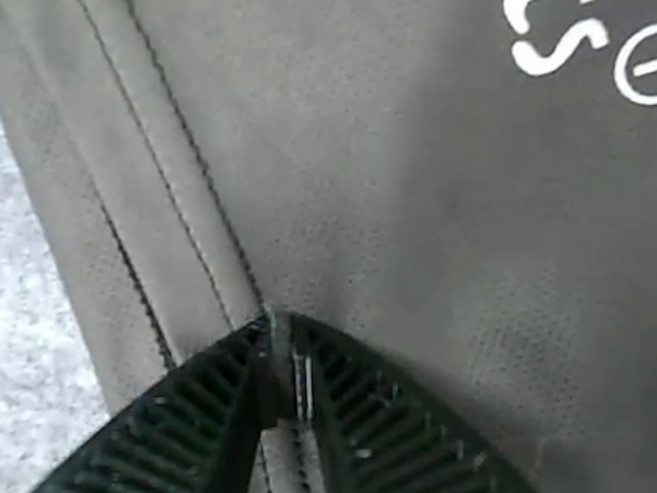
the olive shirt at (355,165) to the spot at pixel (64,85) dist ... 5.7 cm
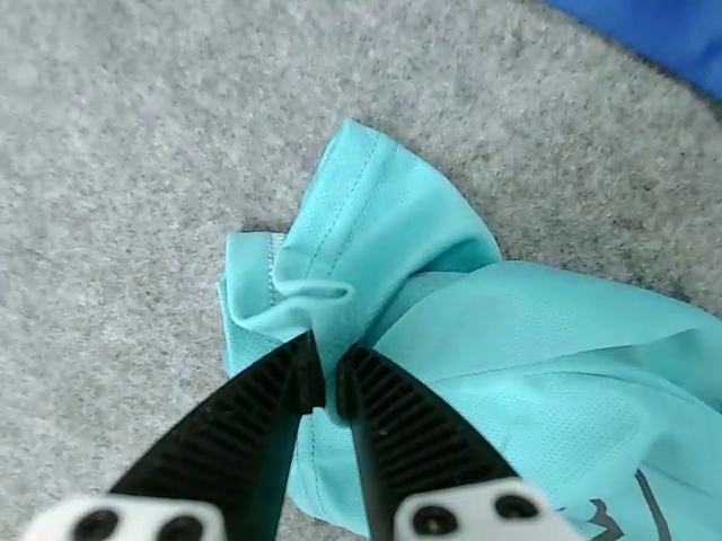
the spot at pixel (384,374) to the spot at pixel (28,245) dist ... 13.6 cm
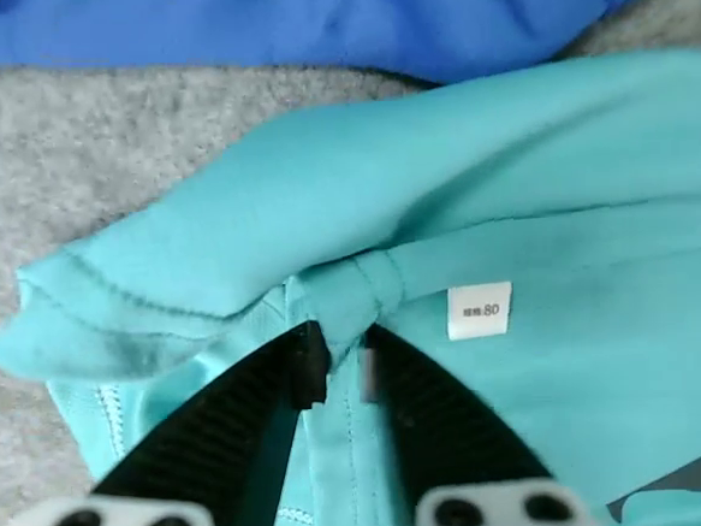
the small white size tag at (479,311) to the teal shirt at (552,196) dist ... 3.6 cm
